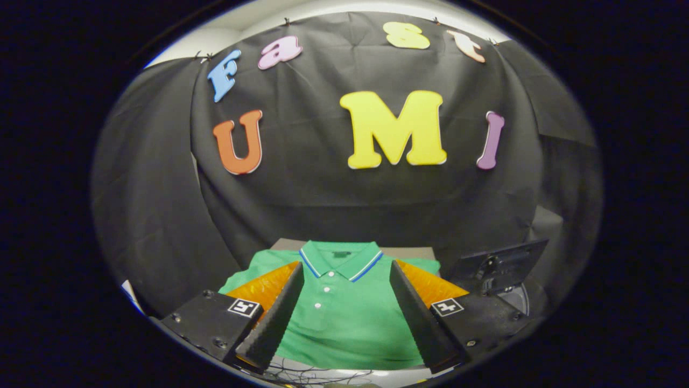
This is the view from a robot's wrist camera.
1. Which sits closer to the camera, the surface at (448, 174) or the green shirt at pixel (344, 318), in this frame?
green shirt at pixel (344, 318)
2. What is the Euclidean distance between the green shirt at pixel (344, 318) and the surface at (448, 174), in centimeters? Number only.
59.6
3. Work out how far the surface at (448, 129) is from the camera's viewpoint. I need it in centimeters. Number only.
48.5
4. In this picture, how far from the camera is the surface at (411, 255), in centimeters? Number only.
29.8
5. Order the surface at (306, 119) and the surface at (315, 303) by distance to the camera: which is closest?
surface at (315, 303)
